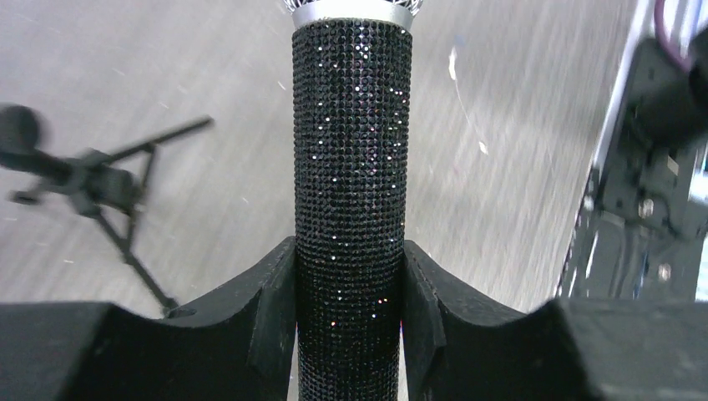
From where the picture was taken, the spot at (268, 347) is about 3.6 inches away.
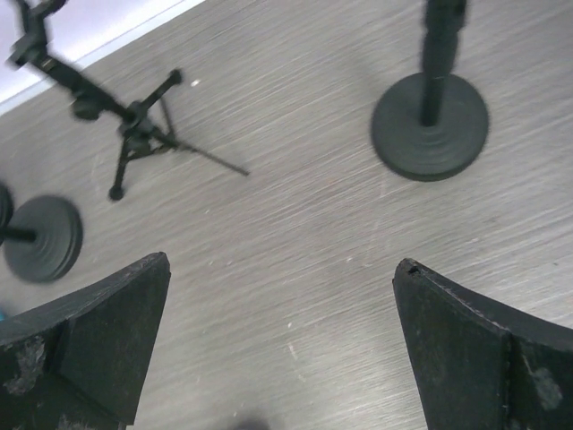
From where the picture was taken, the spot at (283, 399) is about 14.4 inches away.
